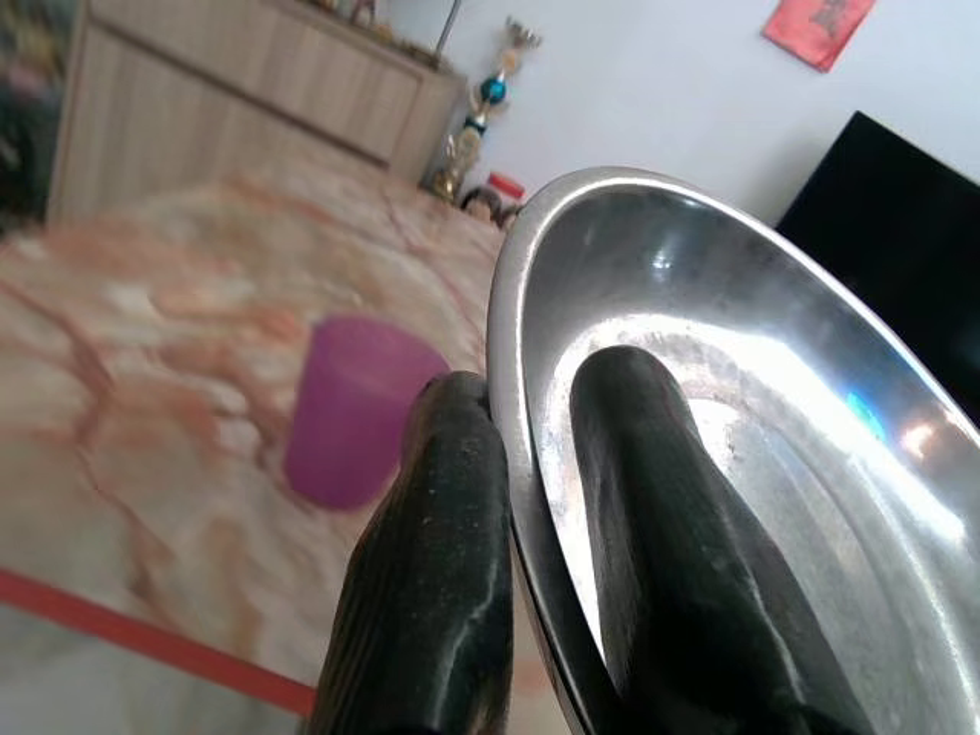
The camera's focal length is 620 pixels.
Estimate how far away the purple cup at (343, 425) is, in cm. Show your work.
Physical size ≈ 9.8 cm
Edges: (308, 496), (393, 326)
Apparent size = √((393 - 308)² + (496 - 326)²) = 190 px
Distance from the camera = focal length × physical size / apparent size = 620 × 9.8 / 190 = 32.0 cm
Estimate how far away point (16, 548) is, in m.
0.232
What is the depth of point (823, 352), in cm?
20.3
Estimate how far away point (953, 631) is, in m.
0.169
